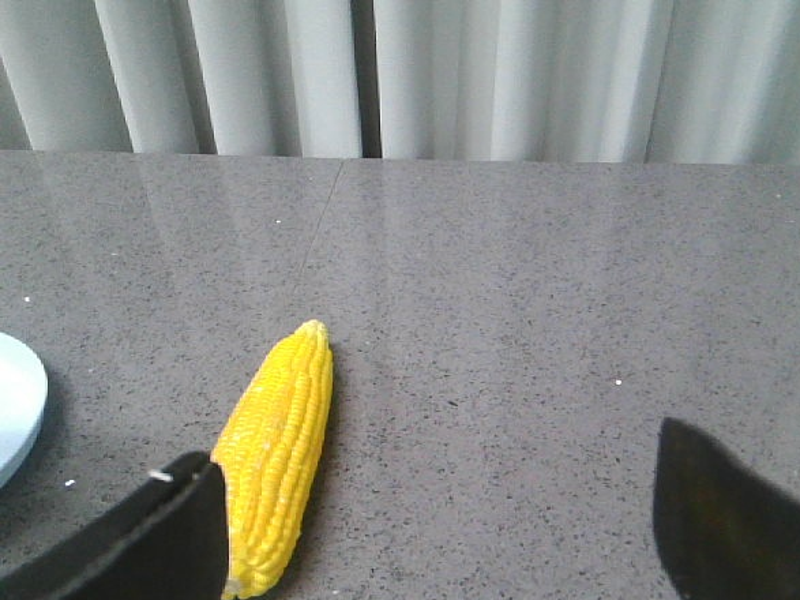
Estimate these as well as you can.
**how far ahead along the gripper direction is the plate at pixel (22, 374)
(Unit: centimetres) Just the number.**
26.6

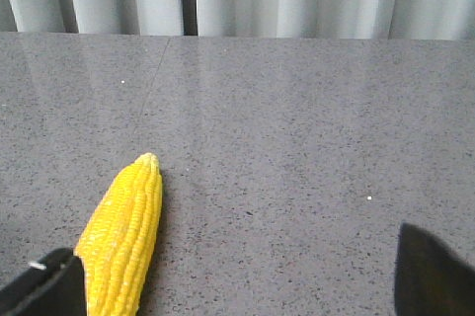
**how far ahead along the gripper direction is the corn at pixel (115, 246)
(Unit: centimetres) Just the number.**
17.6

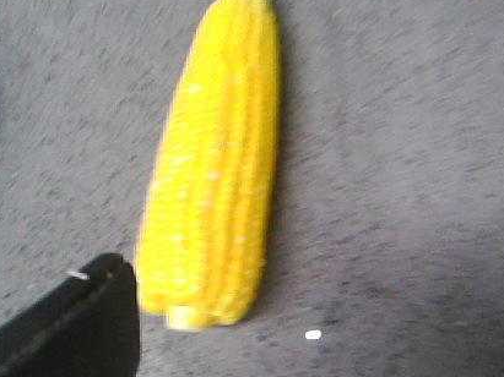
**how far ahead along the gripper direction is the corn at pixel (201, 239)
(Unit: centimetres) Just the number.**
10.6

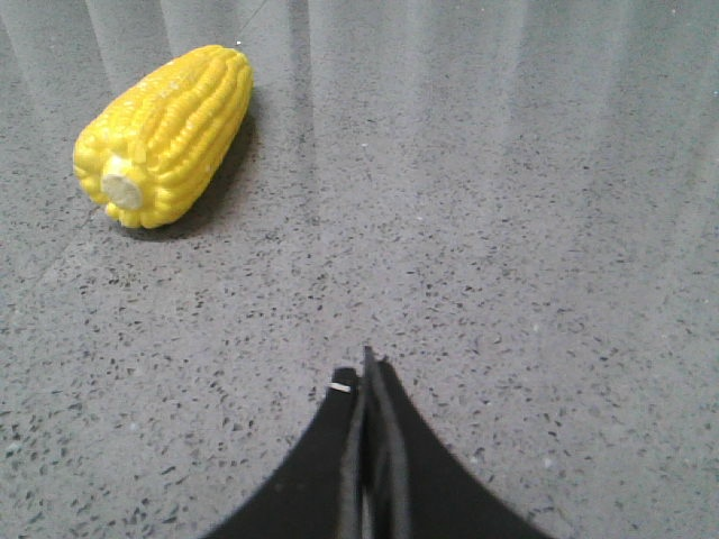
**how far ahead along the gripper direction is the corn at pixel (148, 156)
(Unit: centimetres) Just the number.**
11.8

